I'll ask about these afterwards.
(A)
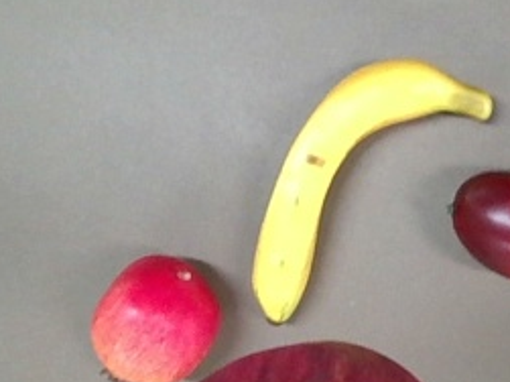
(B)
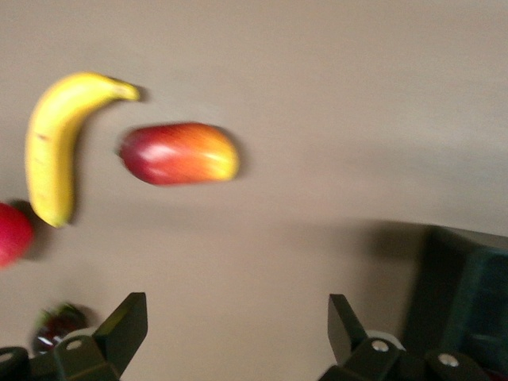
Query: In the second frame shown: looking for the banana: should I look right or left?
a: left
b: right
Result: a
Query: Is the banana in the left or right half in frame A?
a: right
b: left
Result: a
